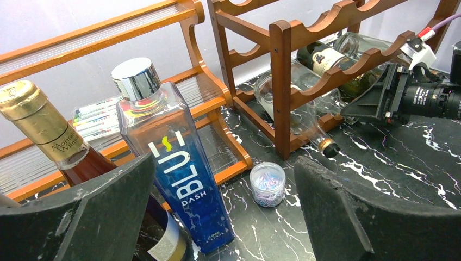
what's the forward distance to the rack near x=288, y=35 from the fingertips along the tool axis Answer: ~20.9 cm.
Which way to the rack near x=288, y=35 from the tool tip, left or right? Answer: Right.
